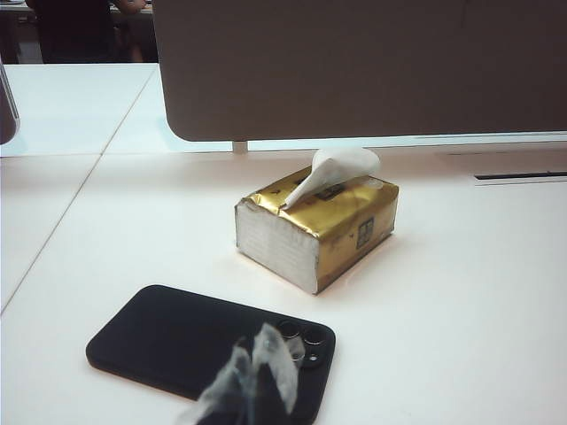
the gold tissue box located at (318, 227) depth estimate:
12.7 inches
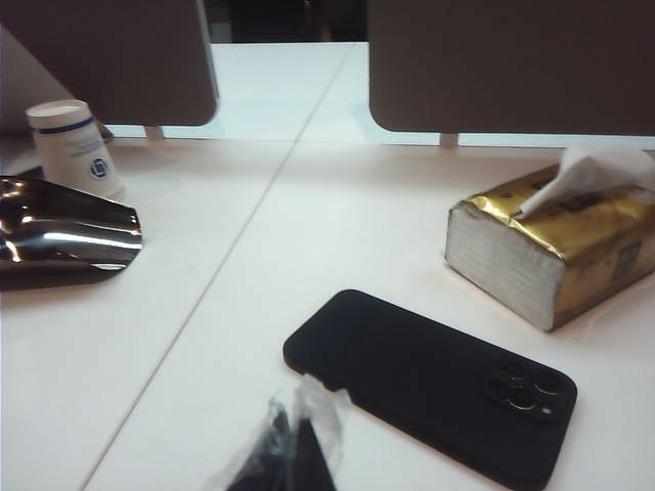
the black phone located at (430, 384) depth estimate:
10.4 inches
